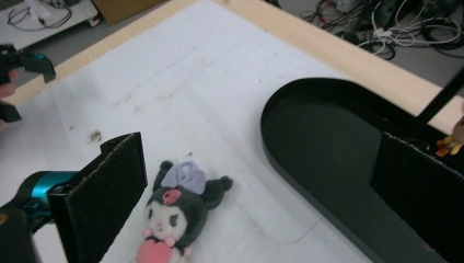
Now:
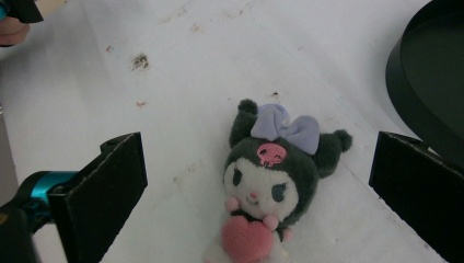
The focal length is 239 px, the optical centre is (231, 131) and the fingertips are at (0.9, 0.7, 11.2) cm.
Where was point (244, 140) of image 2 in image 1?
[158, 189]
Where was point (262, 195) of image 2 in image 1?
[163, 223]
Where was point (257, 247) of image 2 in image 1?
[158, 258]
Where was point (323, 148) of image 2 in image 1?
[208, 189]
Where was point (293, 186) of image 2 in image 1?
[182, 215]
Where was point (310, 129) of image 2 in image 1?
[198, 178]
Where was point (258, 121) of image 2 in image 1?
[166, 175]
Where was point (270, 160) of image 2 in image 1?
[170, 200]
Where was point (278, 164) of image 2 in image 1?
[174, 202]
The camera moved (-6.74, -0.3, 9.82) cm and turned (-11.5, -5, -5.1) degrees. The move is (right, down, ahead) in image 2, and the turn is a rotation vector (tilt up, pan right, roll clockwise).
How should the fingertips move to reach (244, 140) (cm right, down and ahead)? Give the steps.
In image 1: (158, 189)
Lens distortion: small
With the camera's turn undone = (158, 189) rotated by (11.5, 5, 5.1) degrees = (179, 134)
Shift in x = 179 - 244 = -65 px
Pixels from centre = 179 - 231 = -52 px
Depth = (focal length × move right - pixels from centre × move ahead) / shift = (239 × (-6.74) - (-52) × 9.82) / (-65) = (-1610.86 - (-510.64)) / (-65) = -1100.22 / (-65) = 16.9 cm
Right of the camera = (x - centre x) × depth / focal length = (244 - 231) × 16.9 / 239 = 0.9 cm
Down from the camera = (y - centre y) × depth / focal length = (140 - 131) × 16.9 / 239 = 0.6 cm
Offset = (right, down, depth) - fingertips = (0.9, 0.6, 16.9) - (0.9, 0.7, 11.2) = (0.0, -0.1, 5.7) cm
Is that point where the fingertips would close? no
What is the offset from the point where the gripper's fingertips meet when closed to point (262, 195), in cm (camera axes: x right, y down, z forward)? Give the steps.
In image 1: (163, 223)
Lens distortion: small
With the camera's turn undone = (163, 223) rotated by (11.5, 5, 5.1) degrees = (183, 165)
Shift in x = 183 - 262 = -79 px
Pixels from centre = 183 - 231 = -48 px
Depth = (focal length × move right - pixels from centre × move ahead) / shift = (239 × (-6.74) - (-48) × 9.82) / (-79) = (-1610.86 - (-471.36)) / (-79) = -1139.5 / (-79) = 14.4 cm
Right of the camera = (x - centre x) × depth / focal length = (262 - 231) × 14.4 / 239 = 1.9 cm
Down from the camera = (y - centre y) × depth / focal length = (195 - 131) × 14.4 / 239 = 3.9 cm
Offset = (right, down, depth) - fingertips = (1.9, 3.9, 14.4) - (0.9, 0.7, 11.2) = (1.0, 3.2, 3.2) cm
Is that point where the fingertips would close? no
